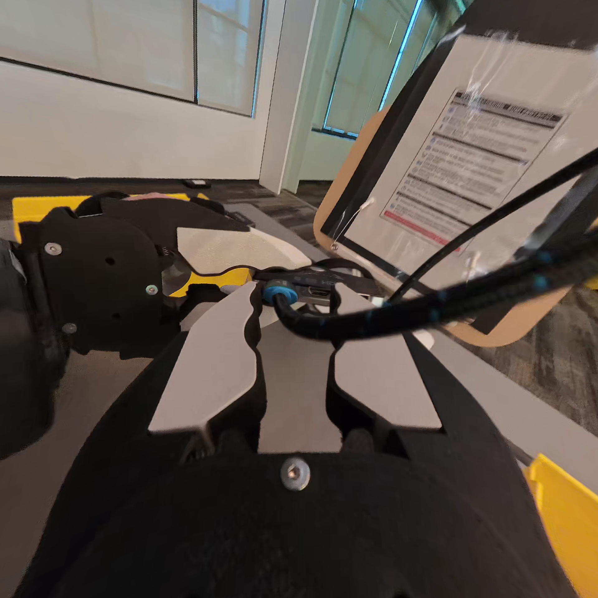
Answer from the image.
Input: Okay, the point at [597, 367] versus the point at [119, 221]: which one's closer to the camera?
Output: the point at [119, 221]
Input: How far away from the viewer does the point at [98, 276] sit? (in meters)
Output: I'd say 0.125 m.
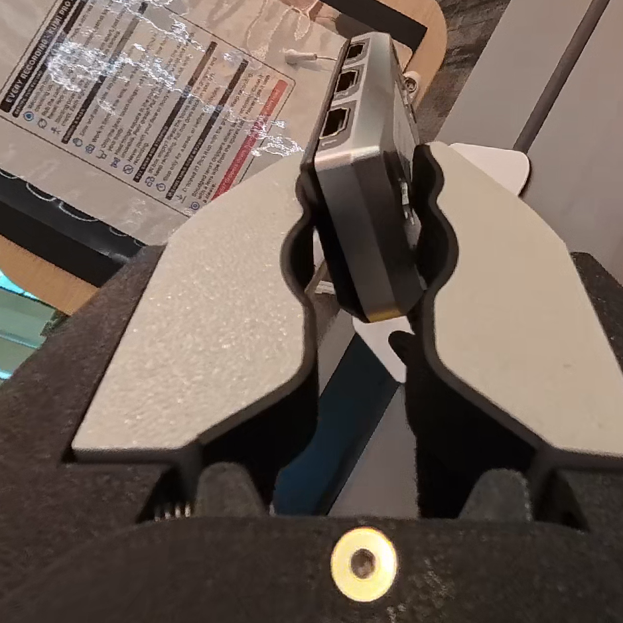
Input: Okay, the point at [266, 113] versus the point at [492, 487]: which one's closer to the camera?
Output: the point at [492, 487]
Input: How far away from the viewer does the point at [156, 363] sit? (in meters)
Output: I'd say 0.079 m.
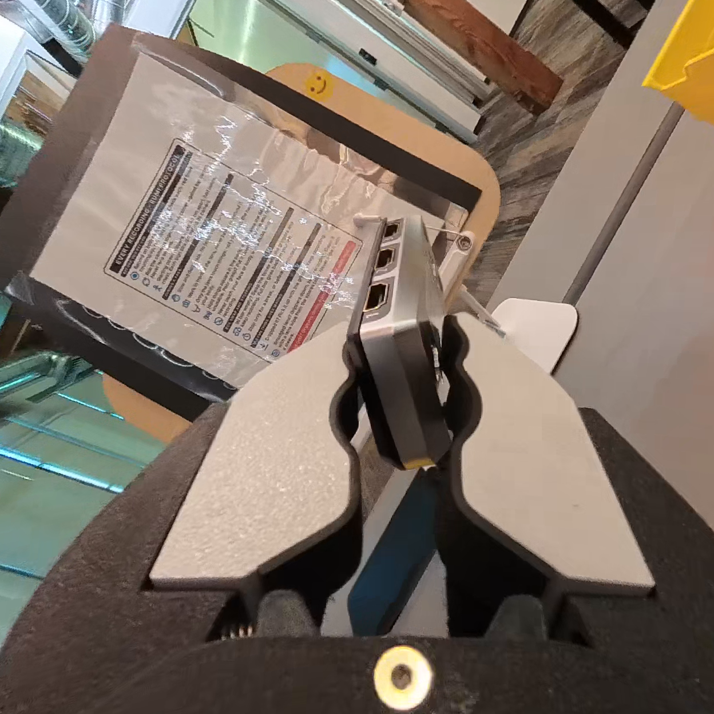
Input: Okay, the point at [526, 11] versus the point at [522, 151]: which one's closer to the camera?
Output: the point at [522, 151]
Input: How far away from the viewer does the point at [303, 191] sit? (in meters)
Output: I'd say 0.390 m.
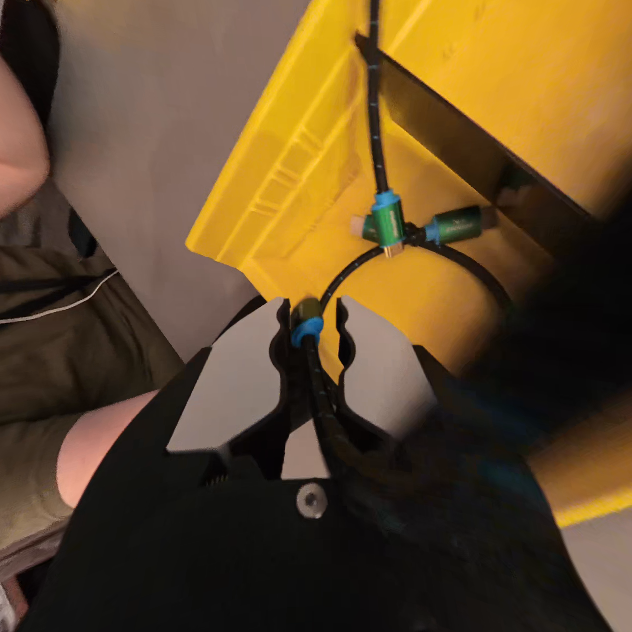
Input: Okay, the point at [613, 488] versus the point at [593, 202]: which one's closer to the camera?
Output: the point at [613, 488]
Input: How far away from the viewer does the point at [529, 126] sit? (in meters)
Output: I'd say 0.157 m.
